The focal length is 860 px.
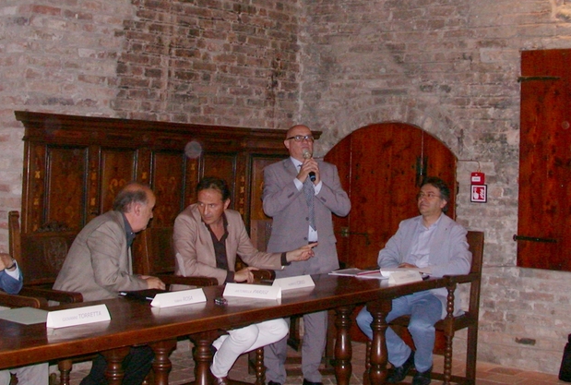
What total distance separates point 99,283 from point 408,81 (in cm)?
359

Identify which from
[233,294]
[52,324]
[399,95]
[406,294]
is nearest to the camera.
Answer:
[52,324]

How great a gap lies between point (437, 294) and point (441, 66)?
2130 mm

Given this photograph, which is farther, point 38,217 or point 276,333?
point 38,217

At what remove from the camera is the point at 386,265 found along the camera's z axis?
19.9 ft

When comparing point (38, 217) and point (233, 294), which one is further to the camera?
point (38, 217)

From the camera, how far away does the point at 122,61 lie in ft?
20.8

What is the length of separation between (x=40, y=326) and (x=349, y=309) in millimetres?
2065

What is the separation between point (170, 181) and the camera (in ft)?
21.9

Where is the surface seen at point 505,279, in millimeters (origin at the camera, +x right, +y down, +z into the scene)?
(1711, 673, 6757)

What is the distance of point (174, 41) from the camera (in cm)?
669

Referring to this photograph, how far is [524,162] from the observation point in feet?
21.8

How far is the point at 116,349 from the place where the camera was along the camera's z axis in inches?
142

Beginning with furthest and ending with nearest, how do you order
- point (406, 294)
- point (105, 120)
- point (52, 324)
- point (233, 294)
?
point (105, 120) → point (406, 294) → point (233, 294) → point (52, 324)

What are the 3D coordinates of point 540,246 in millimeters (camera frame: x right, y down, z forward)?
(1926, 405, 6593)

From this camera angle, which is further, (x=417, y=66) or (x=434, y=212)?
(x=417, y=66)

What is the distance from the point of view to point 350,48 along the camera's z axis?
7527mm

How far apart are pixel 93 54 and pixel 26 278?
1813 millimetres

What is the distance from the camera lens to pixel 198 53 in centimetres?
690

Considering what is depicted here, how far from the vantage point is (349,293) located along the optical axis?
457 cm

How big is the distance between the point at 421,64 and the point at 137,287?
3561mm

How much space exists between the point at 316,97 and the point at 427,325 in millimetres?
2820

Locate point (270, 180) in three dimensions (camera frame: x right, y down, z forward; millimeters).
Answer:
(-98, -80, 5725)
